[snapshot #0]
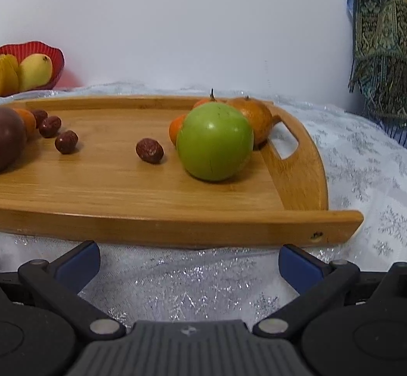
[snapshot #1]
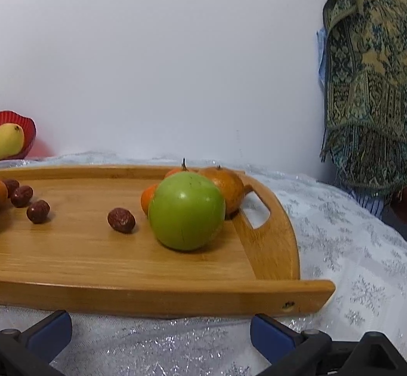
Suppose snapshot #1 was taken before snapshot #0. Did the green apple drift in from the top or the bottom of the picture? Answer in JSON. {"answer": "the bottom"}
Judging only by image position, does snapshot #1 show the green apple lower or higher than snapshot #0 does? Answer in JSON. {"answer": "lower"}
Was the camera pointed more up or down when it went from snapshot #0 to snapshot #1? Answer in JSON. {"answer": "up"}
